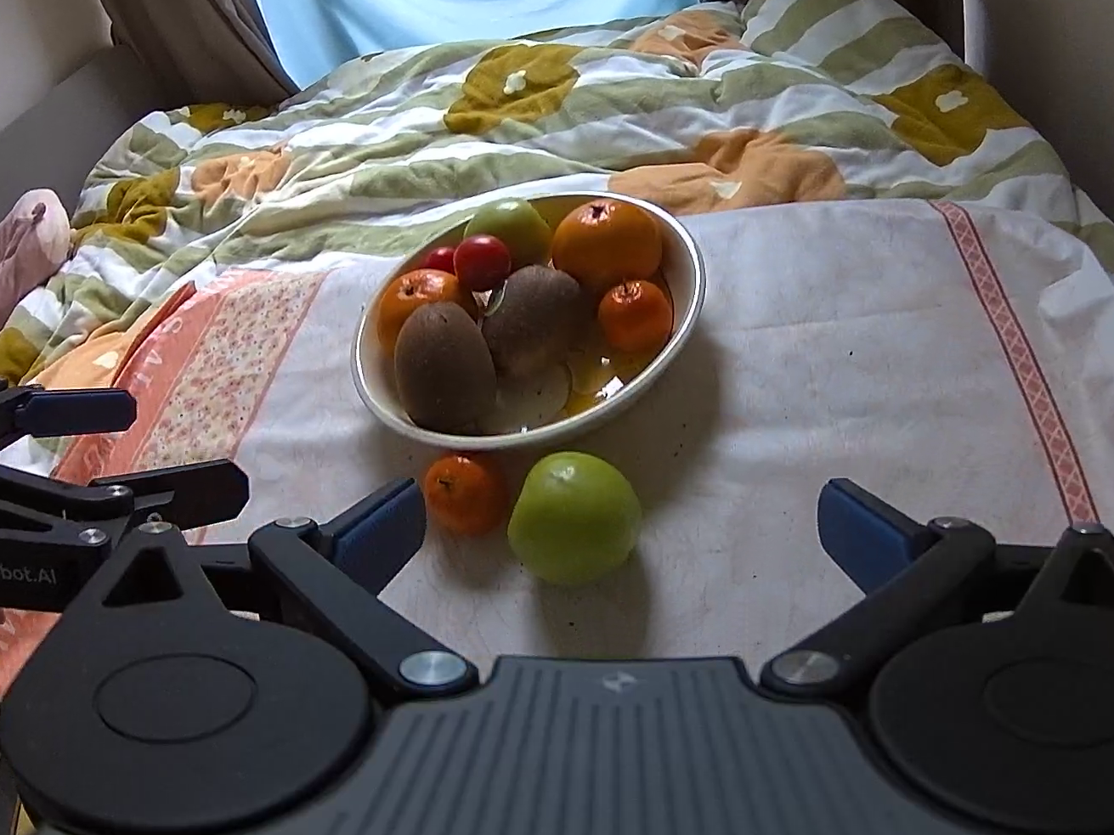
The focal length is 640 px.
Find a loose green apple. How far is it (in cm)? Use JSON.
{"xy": [576, 516], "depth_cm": 23.6}
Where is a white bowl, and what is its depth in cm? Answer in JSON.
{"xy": [685, 323], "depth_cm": 30.4}
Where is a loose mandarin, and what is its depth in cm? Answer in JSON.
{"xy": [466, 493], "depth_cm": 26.6}
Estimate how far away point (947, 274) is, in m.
0.340
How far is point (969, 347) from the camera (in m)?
0.301
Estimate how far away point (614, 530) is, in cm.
24.0
